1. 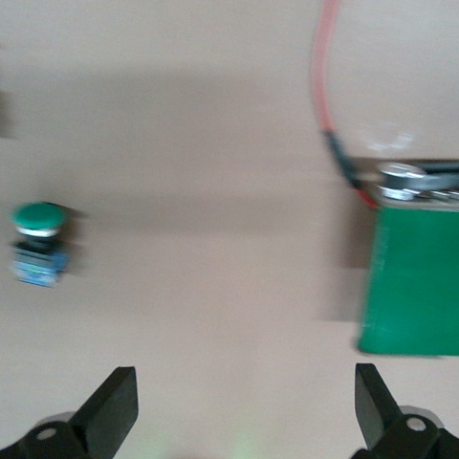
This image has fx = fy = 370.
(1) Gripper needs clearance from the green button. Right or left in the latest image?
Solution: right
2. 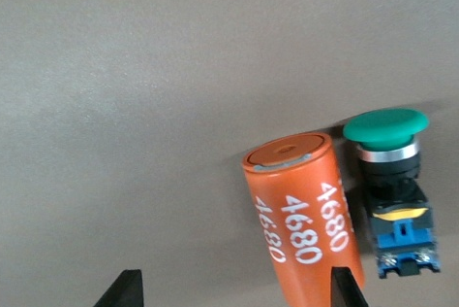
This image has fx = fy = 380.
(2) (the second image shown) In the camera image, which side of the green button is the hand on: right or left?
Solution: left
